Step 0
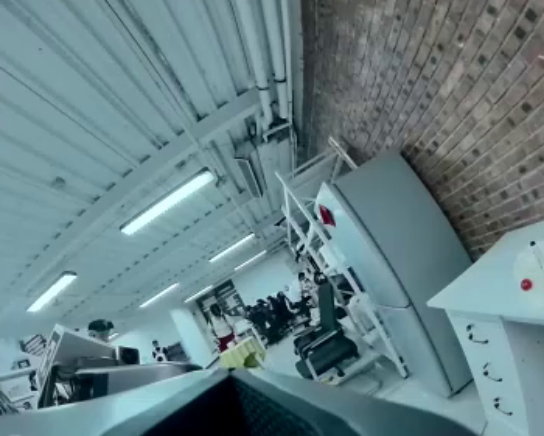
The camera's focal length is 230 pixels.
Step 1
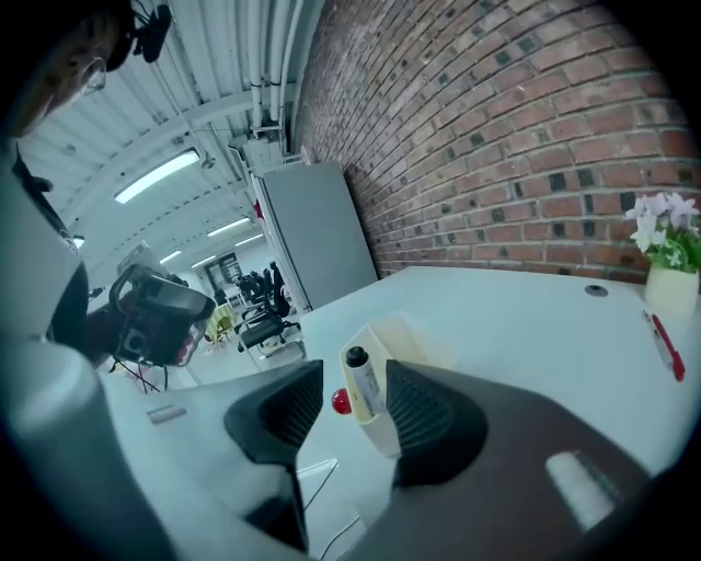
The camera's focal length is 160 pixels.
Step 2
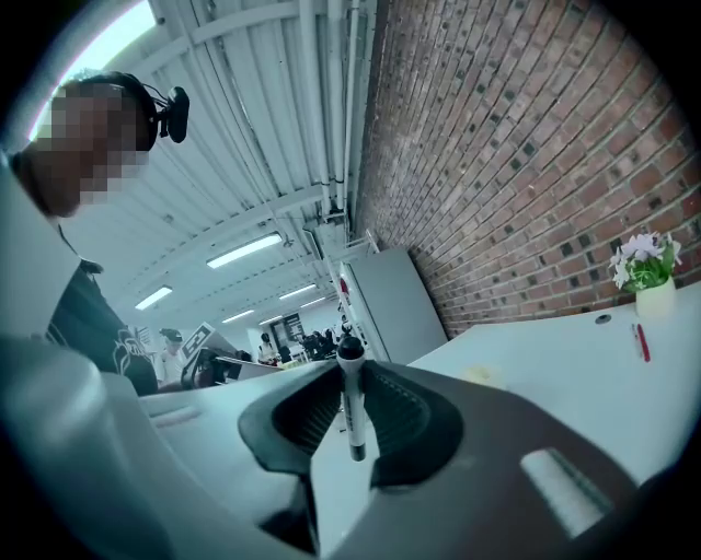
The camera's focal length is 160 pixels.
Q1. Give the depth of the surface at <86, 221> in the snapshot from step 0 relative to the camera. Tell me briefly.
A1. Looks like 2.06m.

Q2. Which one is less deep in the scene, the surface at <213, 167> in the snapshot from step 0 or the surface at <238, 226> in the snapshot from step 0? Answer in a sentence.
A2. The surface at <213, 167> in the snapshot from step 0 is nearer.

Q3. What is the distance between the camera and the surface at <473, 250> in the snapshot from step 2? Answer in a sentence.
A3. I'd estimate 0.72m.

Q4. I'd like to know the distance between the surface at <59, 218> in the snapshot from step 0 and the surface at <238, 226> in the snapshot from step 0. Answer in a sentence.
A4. They're about 2.71m apart.

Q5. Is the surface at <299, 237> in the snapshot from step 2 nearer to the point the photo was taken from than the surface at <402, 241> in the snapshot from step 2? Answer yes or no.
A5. No

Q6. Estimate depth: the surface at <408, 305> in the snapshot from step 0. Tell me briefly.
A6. Roughly 1.16m.

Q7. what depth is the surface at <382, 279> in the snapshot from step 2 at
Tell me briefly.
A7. Estimated at 1.21m.

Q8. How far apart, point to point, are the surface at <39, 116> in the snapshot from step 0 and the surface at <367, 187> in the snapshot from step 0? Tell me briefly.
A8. Around 2.24m.

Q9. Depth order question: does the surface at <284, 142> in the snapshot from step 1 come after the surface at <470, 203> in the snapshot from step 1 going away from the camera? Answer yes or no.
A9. Yes

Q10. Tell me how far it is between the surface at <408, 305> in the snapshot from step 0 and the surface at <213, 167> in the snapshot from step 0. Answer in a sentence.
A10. My estimate is 2.56m.

